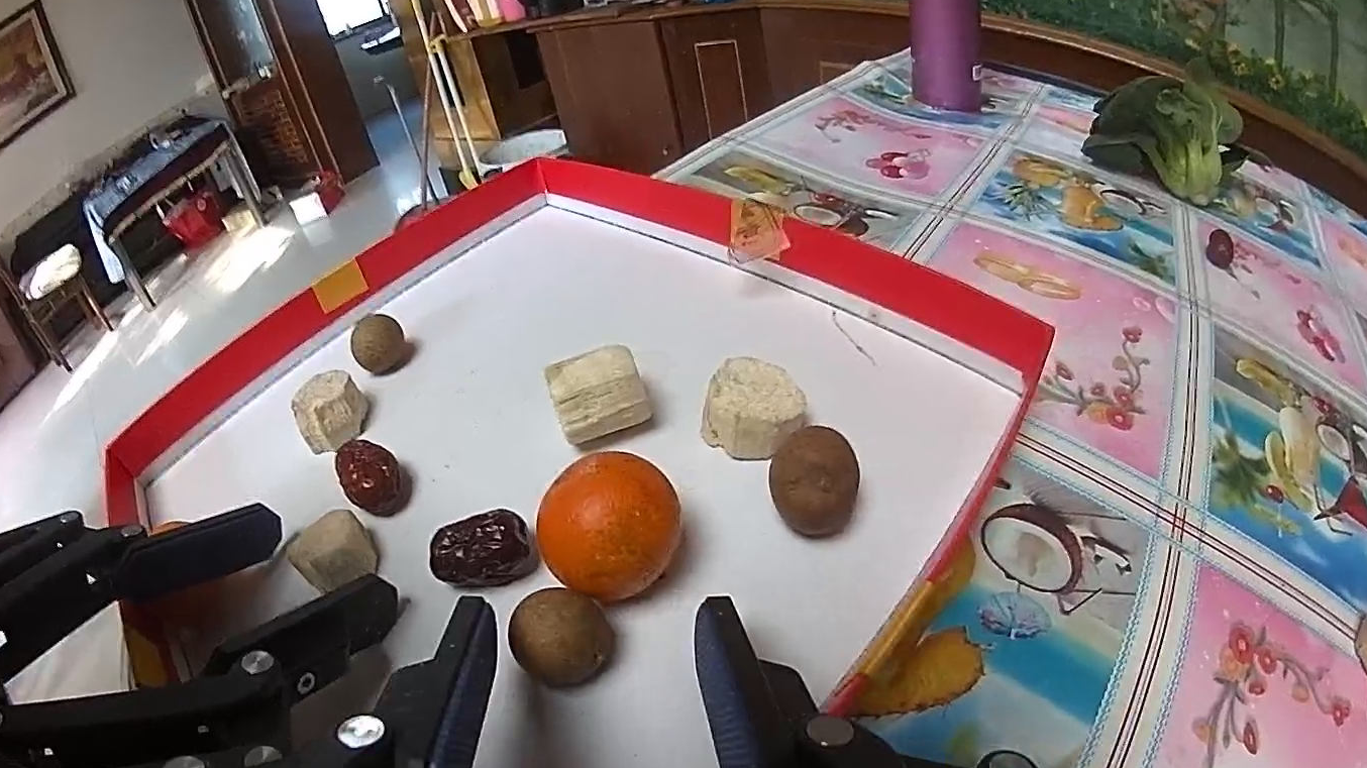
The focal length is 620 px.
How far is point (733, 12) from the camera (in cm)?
114.1
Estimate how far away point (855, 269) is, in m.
0.204
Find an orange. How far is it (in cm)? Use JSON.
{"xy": [609, 524], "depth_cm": 13.0}
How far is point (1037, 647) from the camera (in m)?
0.122
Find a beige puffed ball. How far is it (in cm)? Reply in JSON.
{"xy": [334, 552], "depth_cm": 15.9}
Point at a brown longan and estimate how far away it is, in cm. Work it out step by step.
Pixel: (559, 635)
Edges: (526, 672), (597, 601)
Apparent size = sqrt((597 - 526)^2 + (672 - 601)^2) = 100 px
Real size: about 2.2 cm
Depth = focal length * real size / apparent size = 620 * 2.2 / 100 = 13.6 cm
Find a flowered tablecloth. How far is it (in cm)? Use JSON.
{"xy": [1107, 375], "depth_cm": 17.6}
